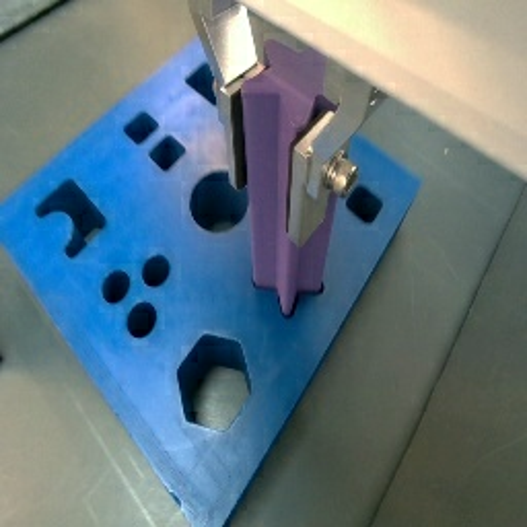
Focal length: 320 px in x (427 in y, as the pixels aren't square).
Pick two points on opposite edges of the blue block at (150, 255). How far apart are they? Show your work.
True size ~ 23.6 cm
Edges: (27, 182), (323, 357)
Size in the image = sqrt((323 - 27)**2 + (357 - 182)**2) = 344 px
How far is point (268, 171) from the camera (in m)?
0.14
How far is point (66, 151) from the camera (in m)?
0.25
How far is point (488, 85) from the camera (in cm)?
6.0
